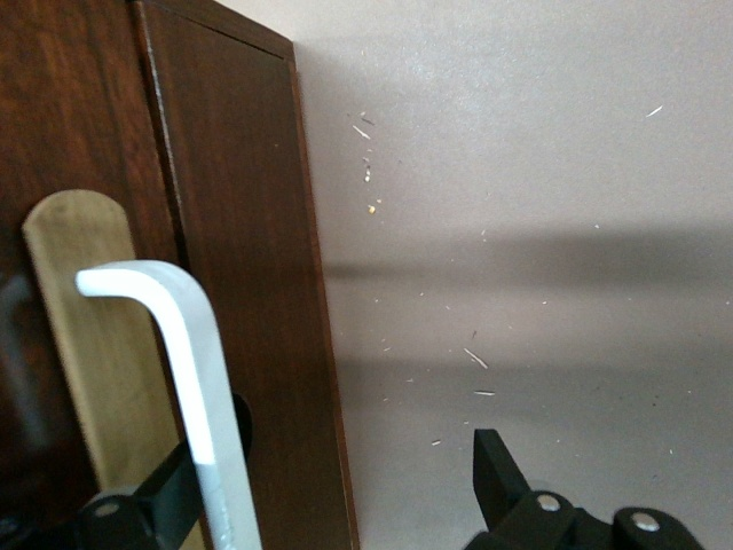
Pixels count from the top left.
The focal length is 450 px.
[INFO] the white handle @ x=189, y=378 camera range: 11.3 cm
[INFO] distance between the point at x=365, y=336 and the white handle @ x=189, y=378: 16.8 cm
[INFO] the point at x=480, y=89–the point at x=416, y=515 distance: 26.7 cm
